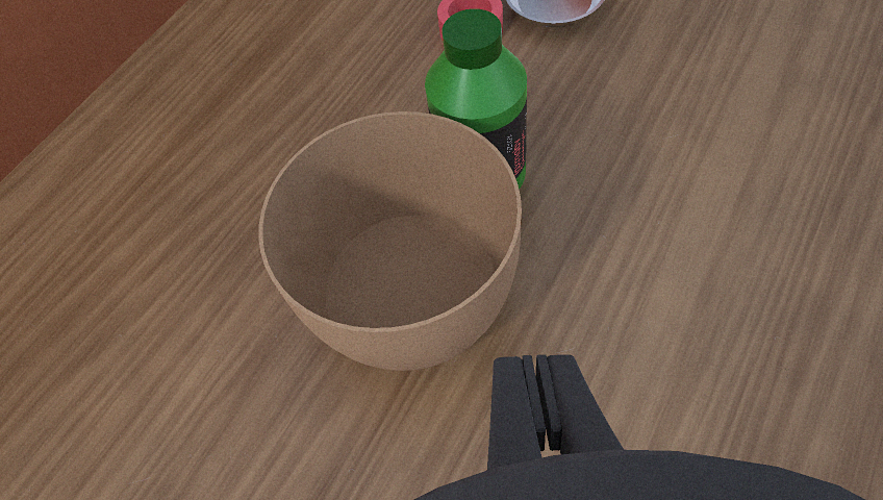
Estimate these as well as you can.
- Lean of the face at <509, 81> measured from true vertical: 33°
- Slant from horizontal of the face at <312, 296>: 72°
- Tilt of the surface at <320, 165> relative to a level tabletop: 88°
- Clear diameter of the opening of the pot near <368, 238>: 124 mm
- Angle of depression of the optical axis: 58°
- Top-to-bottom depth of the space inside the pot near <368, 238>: 77 mm
